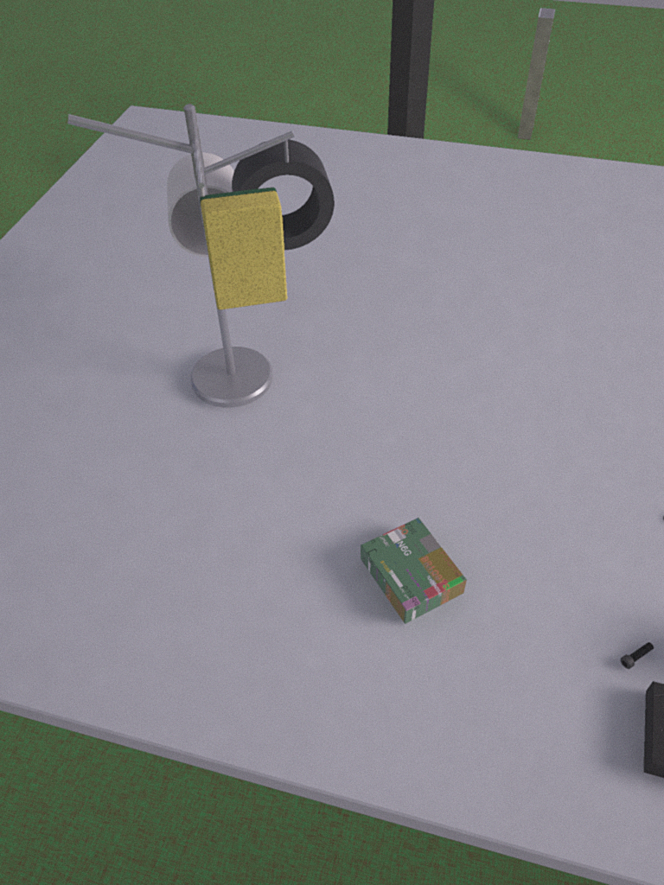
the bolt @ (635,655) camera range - 28 in.
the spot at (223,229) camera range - 26 in.
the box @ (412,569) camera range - 30 in.
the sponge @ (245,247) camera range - 27 in.
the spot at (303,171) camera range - 31 in.
